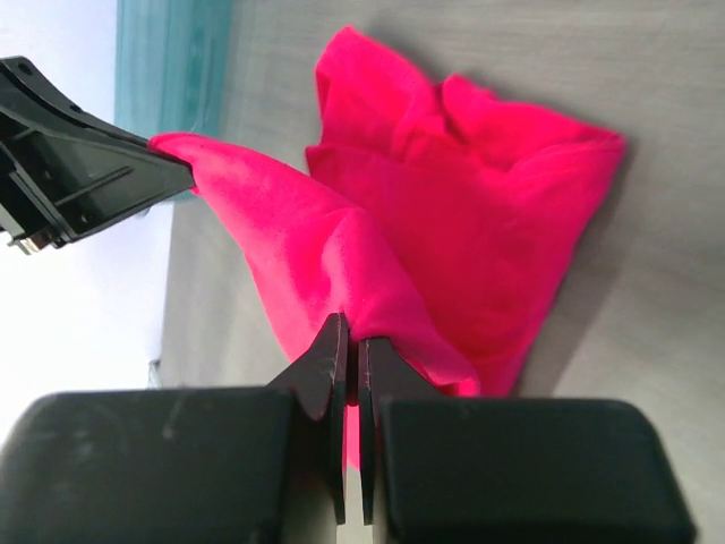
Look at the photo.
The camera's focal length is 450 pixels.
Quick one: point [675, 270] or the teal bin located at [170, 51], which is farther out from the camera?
teal bin located at [170, 51]
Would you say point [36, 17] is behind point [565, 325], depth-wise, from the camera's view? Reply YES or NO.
YES
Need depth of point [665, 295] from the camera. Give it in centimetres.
16.7
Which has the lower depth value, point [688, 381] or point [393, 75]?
point [688, 381]
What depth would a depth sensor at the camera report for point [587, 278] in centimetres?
19.1
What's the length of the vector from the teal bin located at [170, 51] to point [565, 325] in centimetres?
66.2
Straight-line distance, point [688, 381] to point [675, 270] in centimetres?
4.1
